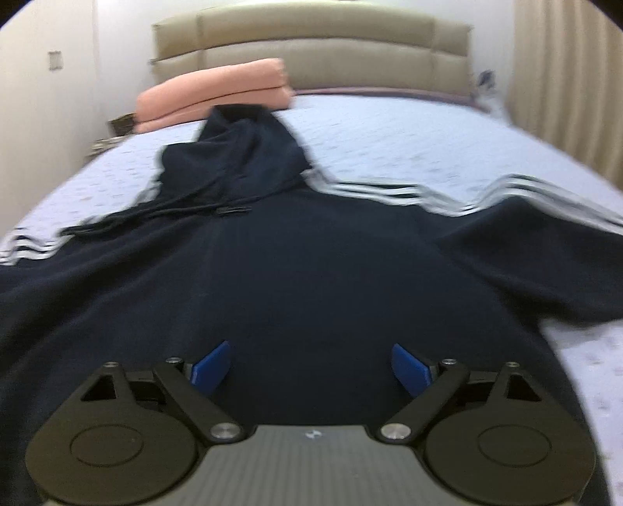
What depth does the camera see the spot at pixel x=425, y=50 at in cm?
125.1

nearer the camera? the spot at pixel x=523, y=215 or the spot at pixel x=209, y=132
spot at pixel x=523, y=215

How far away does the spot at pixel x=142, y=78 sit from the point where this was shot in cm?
133.1

